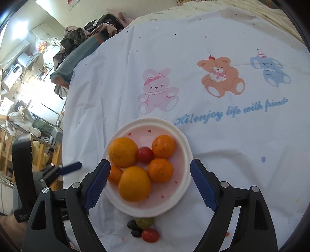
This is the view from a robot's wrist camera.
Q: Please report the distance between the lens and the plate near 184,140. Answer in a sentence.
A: The depth is 19.8 cm.
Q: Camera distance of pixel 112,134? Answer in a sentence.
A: Pixel 112,134 sits about 29.7 cm away.
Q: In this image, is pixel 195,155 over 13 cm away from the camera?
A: yes
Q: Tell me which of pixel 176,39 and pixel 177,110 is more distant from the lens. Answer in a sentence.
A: Pixel 176,39 is the farther one.
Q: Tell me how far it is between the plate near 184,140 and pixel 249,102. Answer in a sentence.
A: I'd say 15.8 cm.
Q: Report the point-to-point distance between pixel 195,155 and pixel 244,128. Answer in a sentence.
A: That's roughly 10.3 cm.
